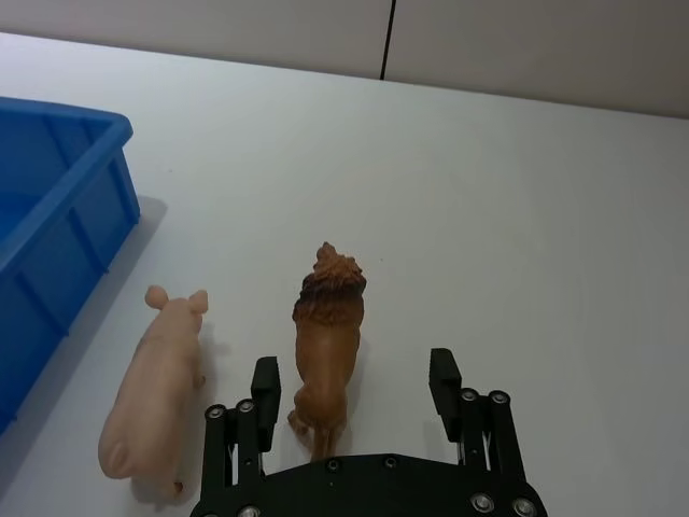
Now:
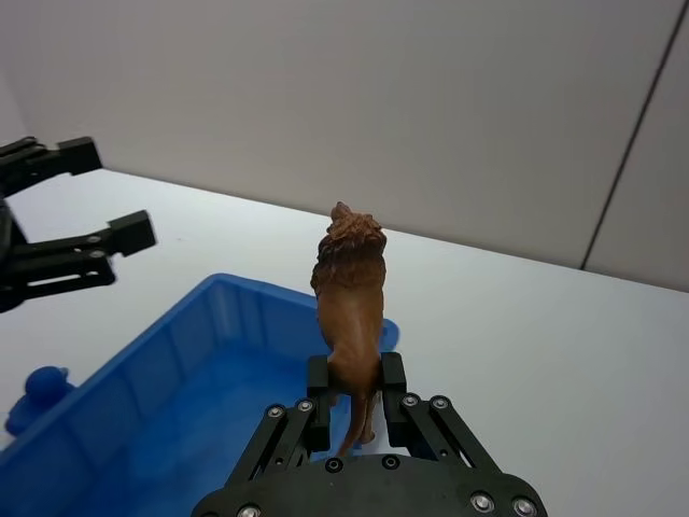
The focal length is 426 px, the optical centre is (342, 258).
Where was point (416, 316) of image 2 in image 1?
[196, 137]
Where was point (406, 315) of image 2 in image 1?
[184, 137]
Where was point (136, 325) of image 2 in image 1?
out of view
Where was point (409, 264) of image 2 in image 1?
[191, 87]
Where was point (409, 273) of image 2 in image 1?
[191, 95]
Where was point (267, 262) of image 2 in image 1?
out of view
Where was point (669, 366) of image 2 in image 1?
[451, 154]
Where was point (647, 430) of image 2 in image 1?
[425, 208]
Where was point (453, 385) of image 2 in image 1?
[234, 196]
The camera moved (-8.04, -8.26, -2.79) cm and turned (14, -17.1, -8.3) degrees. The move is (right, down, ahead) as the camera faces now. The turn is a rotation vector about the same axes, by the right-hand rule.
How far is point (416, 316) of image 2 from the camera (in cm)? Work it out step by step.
In image 1: (196, 137)
Lens distortion: small
With the camera's turn undone = (196, 137) rotated by (-14, 17.1, 8.3) degrees = (341, 239)
Shift in y = 239 - 316 = -77 px
Pixels from centre = 239 - 258 = -19 px
Depth = (focal length · move down - pixels from centre · move ahead) / shift = (426 · (-8.26) - (-19) · (-2.79)) / (-77) = (-3518.76 - 53.01) / (-77) = -3571.77 / (-77) = 46.4 cm
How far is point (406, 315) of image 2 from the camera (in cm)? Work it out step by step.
In image 1: (184, 137)
Lens distortion: small
With the camera's turn undone = (184, 137) rotated by (-14, 17.1, 8.3) degrees = (331, 238)
Shift in y = 238 - 315 = -77 px
Pixels from centre = 238 - 258 = -20 px
Depth = (focal length · move down - pixels from centre · move ahead) / shift = (426 · (-8.26) - (-20) · (-2.79)) / (-77) = (-3518.76 - 55.8) / (-77) = -3574.56 / (-77) = 46.4 cm
